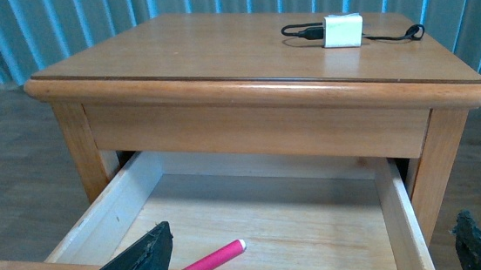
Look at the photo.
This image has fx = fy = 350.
Which one's closer to the fingers, the white charger block at 342,30 or the pink marker at 216,254? Answer: pink marker
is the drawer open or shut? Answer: open
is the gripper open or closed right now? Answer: it's open
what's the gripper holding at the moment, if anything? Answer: it isn't holding anything.
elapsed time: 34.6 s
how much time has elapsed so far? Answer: 34.6 s have elapsed so far.
